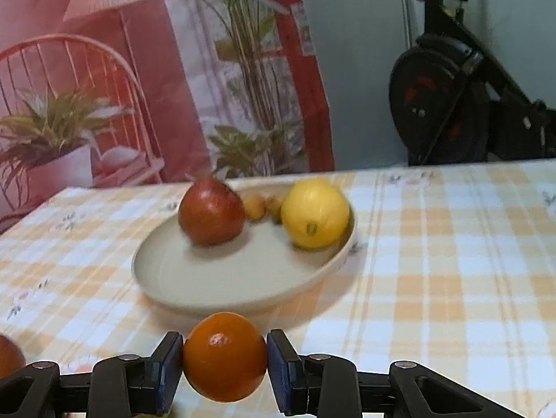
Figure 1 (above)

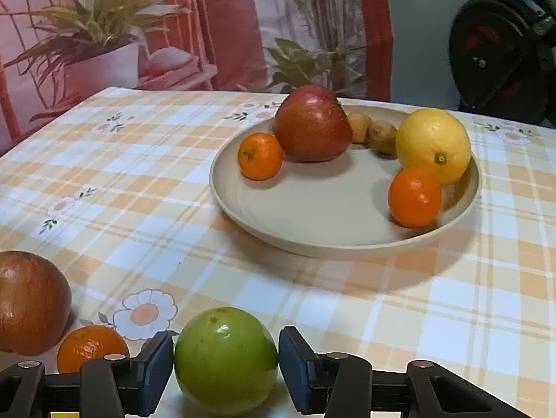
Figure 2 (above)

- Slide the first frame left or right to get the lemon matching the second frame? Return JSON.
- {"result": "right"}
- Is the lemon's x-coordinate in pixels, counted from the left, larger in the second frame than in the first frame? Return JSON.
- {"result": "yes"}
